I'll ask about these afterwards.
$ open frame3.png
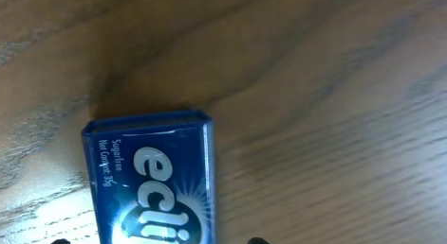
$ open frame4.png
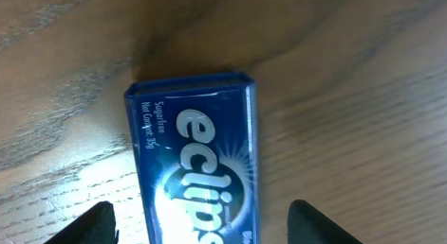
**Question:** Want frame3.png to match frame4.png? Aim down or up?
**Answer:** down

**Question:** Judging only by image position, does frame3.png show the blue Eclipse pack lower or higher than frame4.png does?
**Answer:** lower

